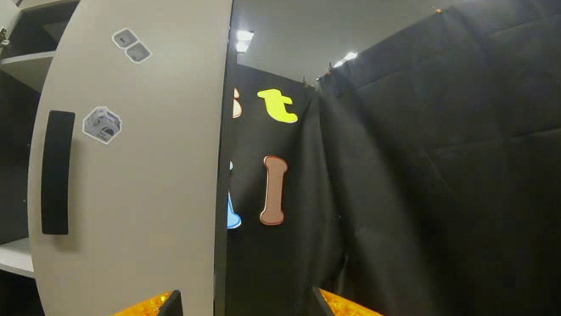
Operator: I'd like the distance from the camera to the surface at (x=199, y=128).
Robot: 0.379 m
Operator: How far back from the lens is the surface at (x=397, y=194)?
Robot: 0.972 m
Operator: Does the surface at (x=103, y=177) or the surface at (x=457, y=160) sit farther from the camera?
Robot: The surface at (x=457, y=160)
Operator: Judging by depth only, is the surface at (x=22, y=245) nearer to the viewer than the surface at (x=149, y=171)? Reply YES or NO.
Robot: NO
